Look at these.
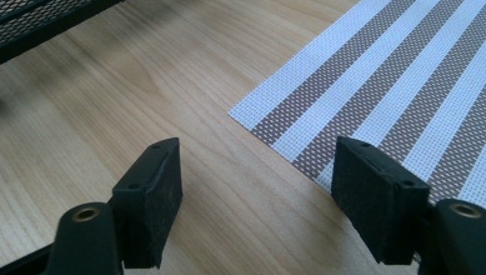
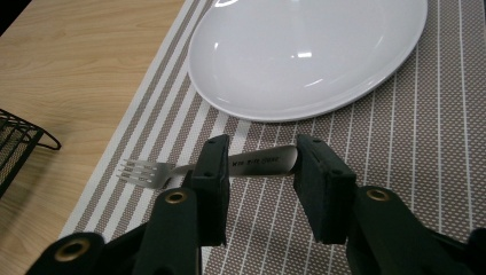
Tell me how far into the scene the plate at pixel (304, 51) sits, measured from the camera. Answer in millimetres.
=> The plate at pixel (304, 51) sits about 218 mm away.
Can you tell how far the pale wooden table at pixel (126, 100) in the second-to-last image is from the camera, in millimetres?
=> About 126 mm from the camera.
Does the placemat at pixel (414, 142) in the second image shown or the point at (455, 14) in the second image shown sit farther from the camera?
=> The point at (455, 14) in the second image shown is the farther one.
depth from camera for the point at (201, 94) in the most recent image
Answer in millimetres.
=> I'd say 214 mm.
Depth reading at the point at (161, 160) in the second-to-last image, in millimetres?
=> It's about 75 mm away.
